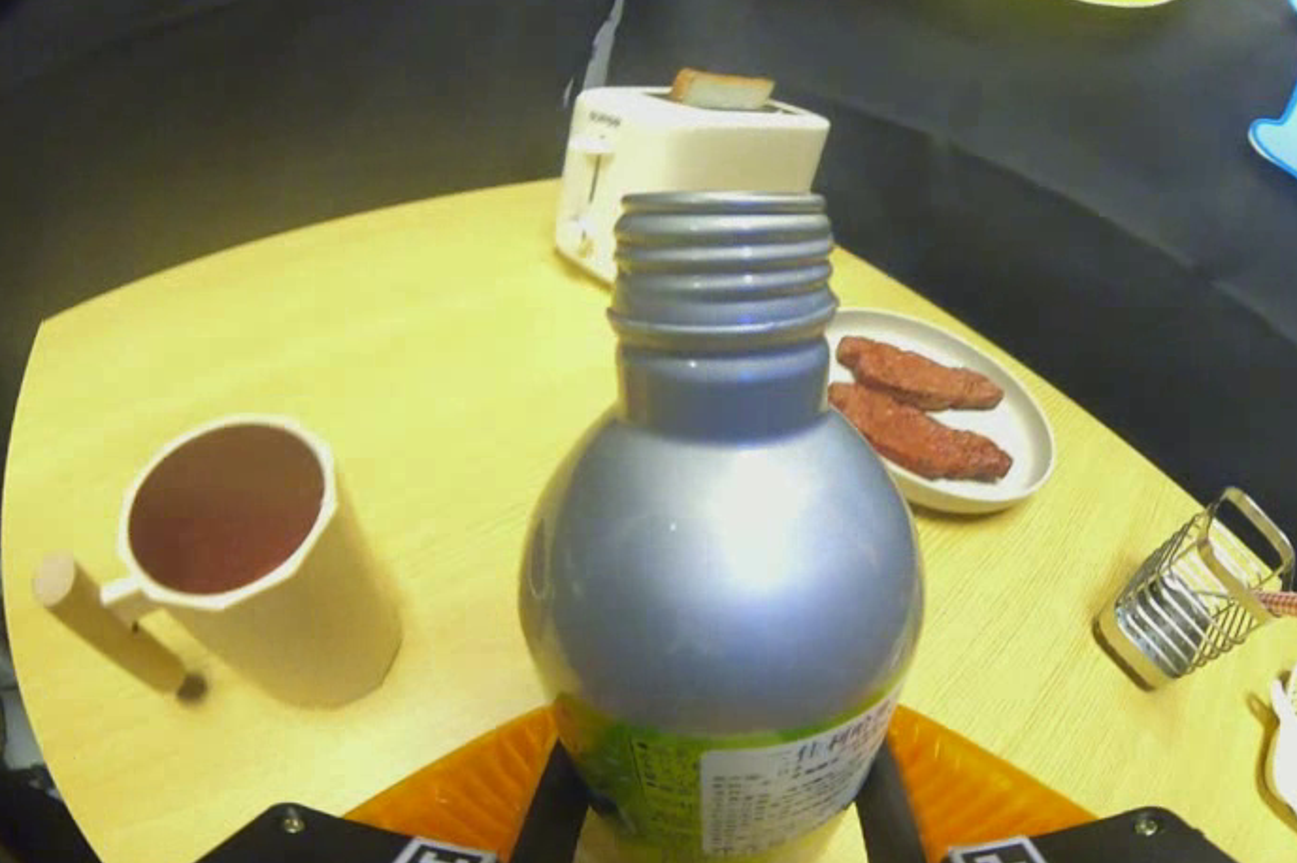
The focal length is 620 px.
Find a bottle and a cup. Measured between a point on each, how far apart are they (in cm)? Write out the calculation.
Bottle: at (719, 553), depth: about 7.2 cm
Cup: at (249, 562), depth: about 20.5 cm
Offset across the image: about 20.5 cm
Depth offset = 20.5 - 7.2 = 13.3 cm
Straight-line distance = sqrt(offset across the image^2 + depth offset^2) = sqrt(20.5^2 + 13.3^2) = 24.4 cm
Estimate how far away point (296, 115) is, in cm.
53.5
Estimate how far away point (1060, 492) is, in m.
0.378
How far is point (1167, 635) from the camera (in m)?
0.260
